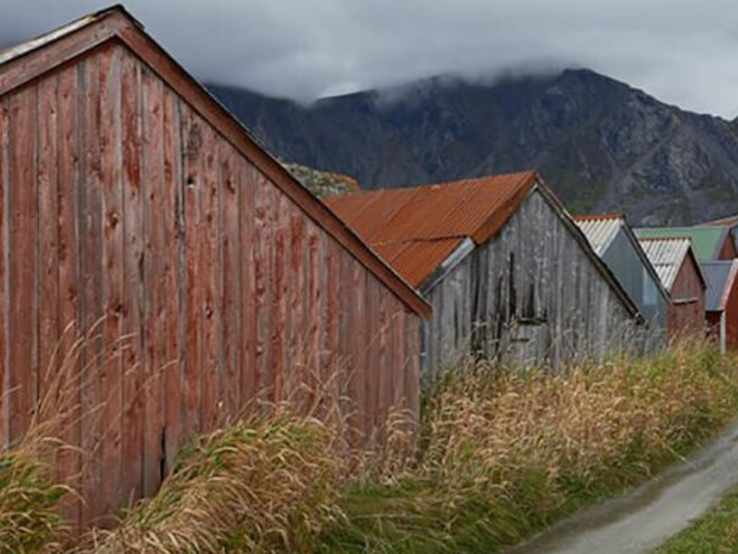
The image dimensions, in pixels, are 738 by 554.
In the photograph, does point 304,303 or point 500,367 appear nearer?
point 304,303

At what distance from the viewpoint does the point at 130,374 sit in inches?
236

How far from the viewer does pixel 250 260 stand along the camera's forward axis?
6.92 meters

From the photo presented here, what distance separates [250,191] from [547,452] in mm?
4144

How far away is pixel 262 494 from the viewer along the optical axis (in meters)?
5.61

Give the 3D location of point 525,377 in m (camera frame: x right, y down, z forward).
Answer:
(2.05, 1.32, 10.85)

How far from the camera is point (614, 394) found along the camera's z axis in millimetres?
10462

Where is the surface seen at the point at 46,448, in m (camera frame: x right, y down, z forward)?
(-2.12, 1.13, 5.47)

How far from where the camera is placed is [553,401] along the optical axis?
9.69 m

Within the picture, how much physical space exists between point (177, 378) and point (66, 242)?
1372 millimetres

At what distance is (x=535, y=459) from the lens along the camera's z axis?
8231mm

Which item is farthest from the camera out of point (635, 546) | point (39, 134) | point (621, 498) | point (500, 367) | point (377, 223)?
point (377, 223)

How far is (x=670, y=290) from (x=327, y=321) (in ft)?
56.5

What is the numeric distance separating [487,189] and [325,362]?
629cm

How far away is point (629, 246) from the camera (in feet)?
62.1

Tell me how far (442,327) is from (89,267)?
6.38m

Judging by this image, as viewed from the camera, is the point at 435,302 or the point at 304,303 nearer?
the point at 304,303

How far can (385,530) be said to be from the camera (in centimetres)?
653

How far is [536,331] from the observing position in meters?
13.2

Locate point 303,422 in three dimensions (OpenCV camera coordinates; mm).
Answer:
(-492, 1092, 6247)

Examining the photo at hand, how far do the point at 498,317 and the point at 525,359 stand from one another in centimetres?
95

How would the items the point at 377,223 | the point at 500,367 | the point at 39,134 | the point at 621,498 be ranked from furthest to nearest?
the point at 377,223 > the point at 500,367 > the point at 621,498 > the point at 39,134
